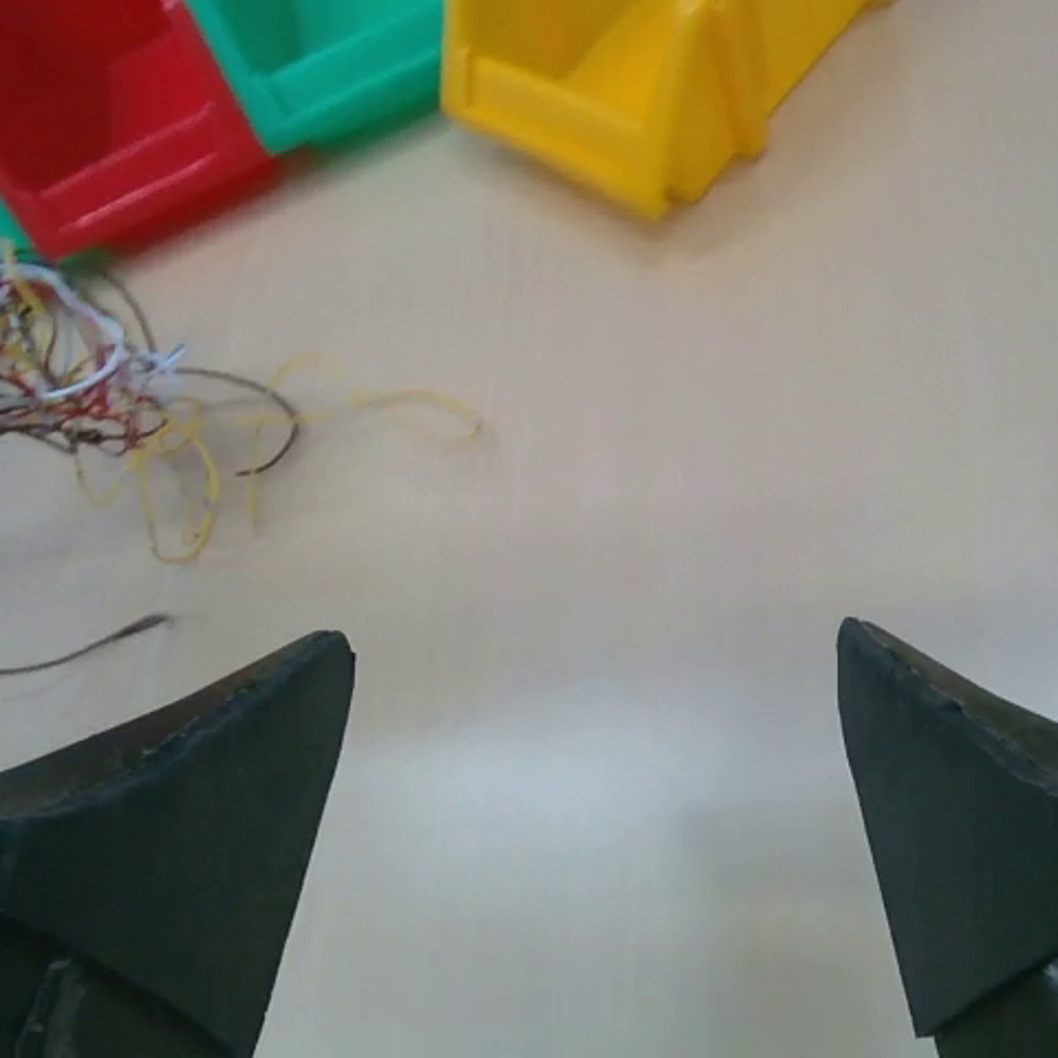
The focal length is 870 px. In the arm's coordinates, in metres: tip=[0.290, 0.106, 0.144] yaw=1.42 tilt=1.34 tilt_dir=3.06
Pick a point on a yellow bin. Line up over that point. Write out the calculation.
Yellow bin: pixel (600, 109)
Spot straight below the gripper: (737, 775)
Gap right in the image ≈ -0.022 m
Gap up in the image ≈ 0.224 m
Image right, in the arm's axes = (cos(yaw), sin(yaw)) = (cos(1.42), sin(1.42)) = (0.150, 0.989)
Image up, in the arm's axes = (-sin(yaw), cos(yaw)) = (-0.989, 0.150)
Move = gap right × image right + gap up × image up = -0.022 × (0.150, 0.989) + 0.224 × (-0.989, 0.150) = (-0.225, 0.012) m
New position = tip + move = (0.290, 0.106) + (-0.225, 0.012) = (0.065, 0.118) m
Length of the move = √((-0.225)² + 0.012²) = 0.225 m
Lined up already (within 0.02 m)? 0.225 ≥ 0.02, so no
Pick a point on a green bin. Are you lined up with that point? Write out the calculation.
Green bin: pixel (320, 71)
Spot straight below the gripper: (737, 775)
Gap right in the image ≈ -0.147 m
Gap up in the image ≈ 0.294 m
Image right, in the arm's axes = (cos(yaw), sin(yaw)) = (cos(1.42), sin(1.42)) = (0.150, 0.989)
Image up, in the arm's axes = (-sin(yaw), cos(yaw)) = (-0.989, 0.150)
Move = gap right × image right + gap up × image up = -0.147 × (0.150, 0.989) + 0.294 × (-0.989, 0.150) = (-0.313, -0.101) m
New position = tip + move = (0.290, 0.106) + (-0.313, -0.101) = (-0.023, 0.005) m
Length of the move = √((-0.313)² + (-0.101)²) = 0.329 m
Lined up (within 0.02 m)? 0.329 ≥ 0.02, so no
